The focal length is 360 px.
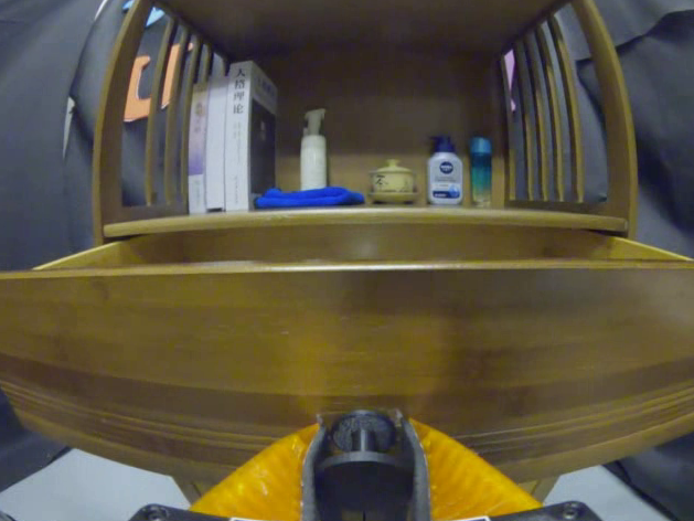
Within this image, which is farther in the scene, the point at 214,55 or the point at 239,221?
the point at 214,55

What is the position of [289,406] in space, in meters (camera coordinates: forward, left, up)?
(0.133, 0.024, -0.068)

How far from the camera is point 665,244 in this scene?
0.579 m

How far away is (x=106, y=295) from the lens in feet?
0.418

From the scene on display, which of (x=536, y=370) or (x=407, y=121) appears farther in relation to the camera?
(x=407, y=121)

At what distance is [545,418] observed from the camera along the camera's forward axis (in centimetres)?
13.1

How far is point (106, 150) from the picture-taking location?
283 millimetres

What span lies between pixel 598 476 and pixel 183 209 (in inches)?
42.42

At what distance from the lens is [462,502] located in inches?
2.78

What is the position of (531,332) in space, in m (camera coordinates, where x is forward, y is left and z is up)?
(0.123, -0.072, -0.032)

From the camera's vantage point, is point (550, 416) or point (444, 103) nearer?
point (550, 416)

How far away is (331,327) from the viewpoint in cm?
12.6

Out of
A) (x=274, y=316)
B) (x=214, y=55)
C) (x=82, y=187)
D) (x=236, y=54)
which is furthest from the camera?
(x=82, y=187)

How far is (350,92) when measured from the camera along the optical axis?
586 millimetres

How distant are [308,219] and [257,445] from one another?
0.202 meters

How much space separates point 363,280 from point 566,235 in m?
0.282

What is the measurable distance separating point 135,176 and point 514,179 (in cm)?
103.0

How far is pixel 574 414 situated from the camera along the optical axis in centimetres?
13.0

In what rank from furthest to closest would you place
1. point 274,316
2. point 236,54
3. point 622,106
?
1. point 236,54
2. point 622,106
3. point 274,316

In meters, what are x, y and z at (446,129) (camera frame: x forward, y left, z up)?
(0.588, -0.175, 0.276)

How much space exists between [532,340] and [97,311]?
187 millimetres

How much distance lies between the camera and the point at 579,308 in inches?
4.75

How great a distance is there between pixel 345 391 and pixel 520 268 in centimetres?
8.6
